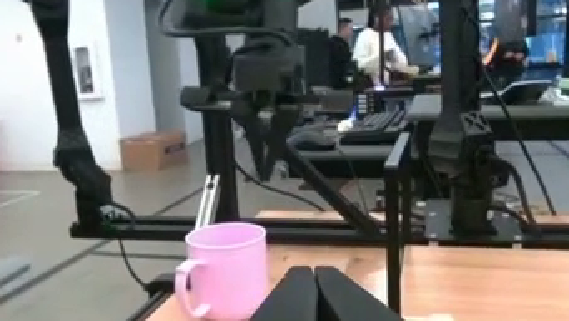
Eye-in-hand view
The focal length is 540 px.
Need to know the nearer one: point column 162, row 148 or point column 425, row 313.
[a] point column 162, row 148 [b] point column 425, row 313
b
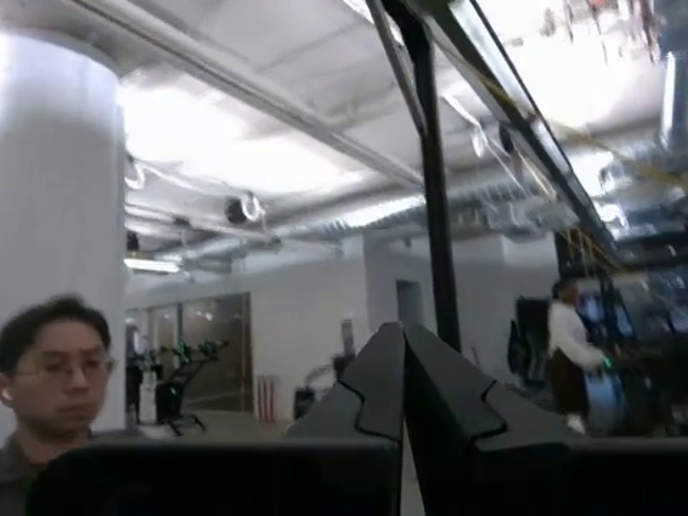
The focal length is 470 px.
Need to know the nearer one: point column 617, row 36 or point column 252, row 205.
[a] point column 252, row 205 [b] point column 617, row 36
b
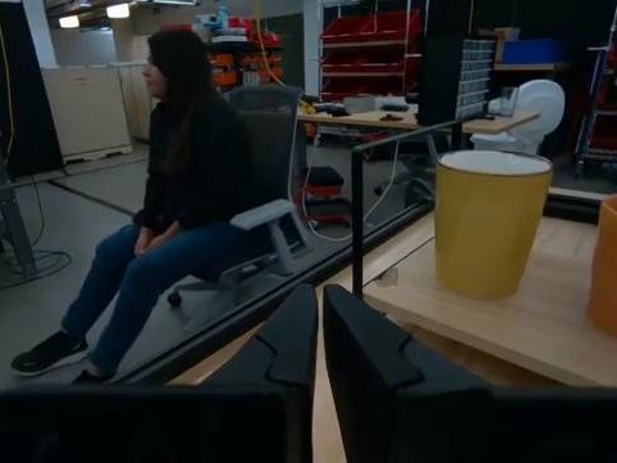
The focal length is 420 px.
Need to know the nearer one: point column 354, row 82 or point column 43, row 142.
[a] point column 354, row 82 [b] point column 43, row 142
b
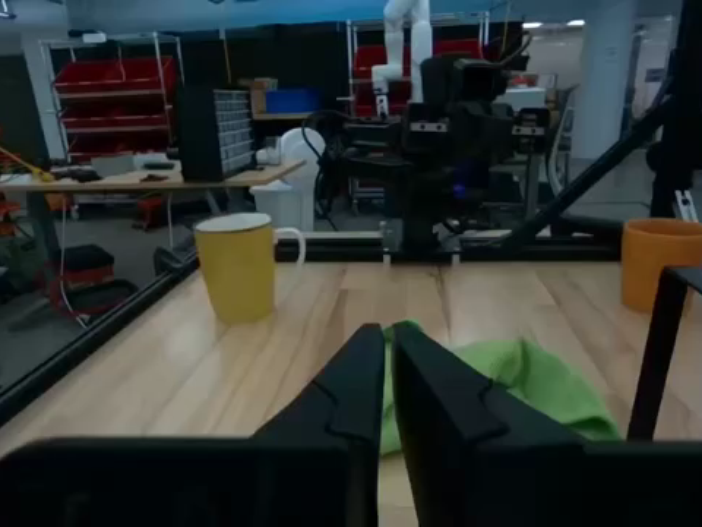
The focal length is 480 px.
Need to know the nearer one: point column 63, row 400 or point column 262, row 113.
[a] point column 63, row 400 [b] point column 262, row 113
a
